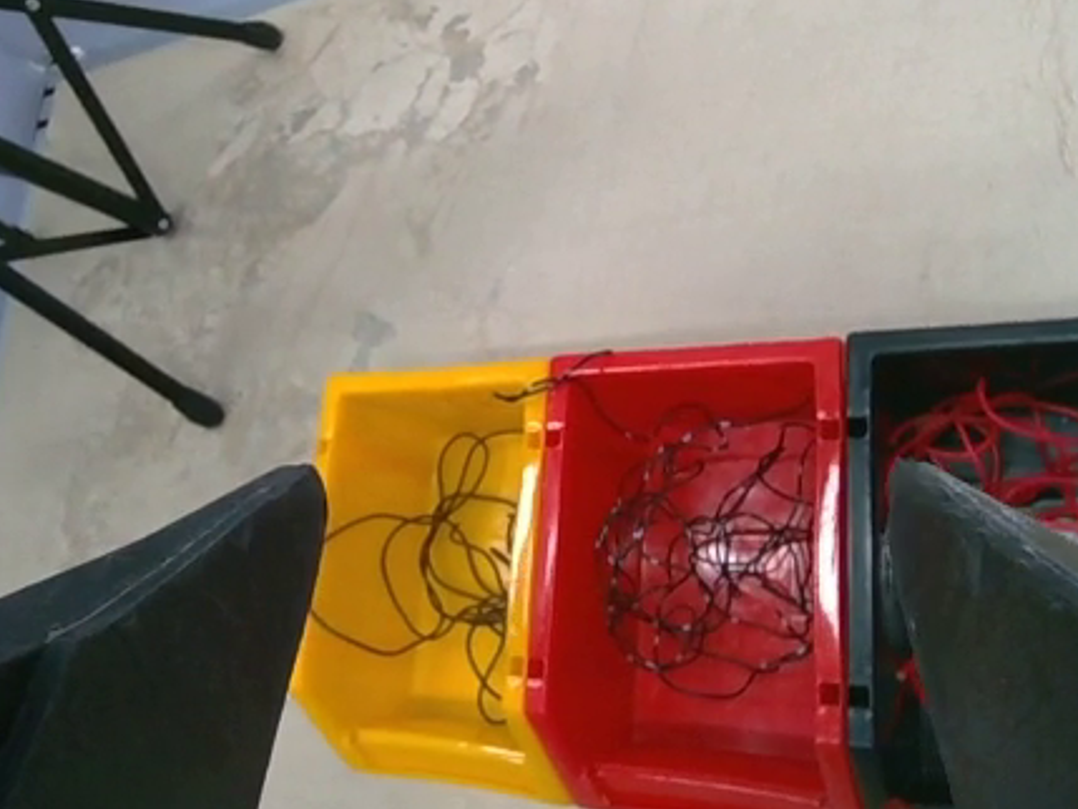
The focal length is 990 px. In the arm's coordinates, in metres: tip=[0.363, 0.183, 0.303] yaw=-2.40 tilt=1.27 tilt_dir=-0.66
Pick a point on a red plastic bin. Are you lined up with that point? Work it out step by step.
Red plastic bin: at (757, 760)
Where the gripper would land, going straight down: (945, 635)
Offset right in the picture ≈ -0.074 m
Offset up in the picture ≈ -0.046 m
Picture right, in the arm's axes = (cos(yaw), sin(yaw)) = (cos(-2.40), sin(-2.40)) = (-0.737, -0.675)
Picture up, in the arm's axes = (-sin(yaw), cos(yaw)) = (0.675, -0.737)
Move = offset right × picture right + offset up × picture up = -0.074 × (-0.737, -0.675) + (-0.046) × (0.675, -0.737) = (0.023, 0.084) m
Goal = tip + move = (0.363, 0.183) + (0.023, 0.084) = (0.386, 0.267) m
Distance to move = √(0.023² + 0.084²) = 0.087 m
Lined up (within 0.02 m)? 0.087 ≥ 0.02, so no
